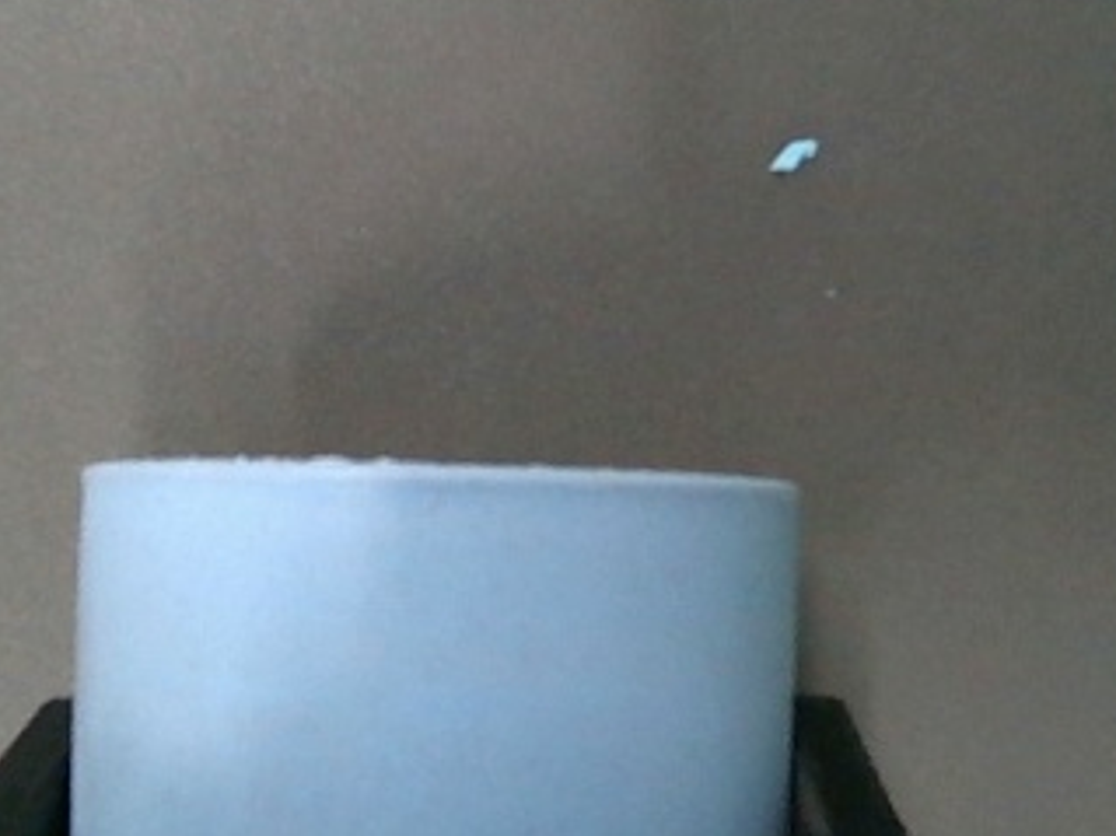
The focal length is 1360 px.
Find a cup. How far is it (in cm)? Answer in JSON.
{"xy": [432, 764], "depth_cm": 11.8}
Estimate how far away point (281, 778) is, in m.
0.119
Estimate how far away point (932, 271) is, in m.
0.198
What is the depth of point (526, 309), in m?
0.197
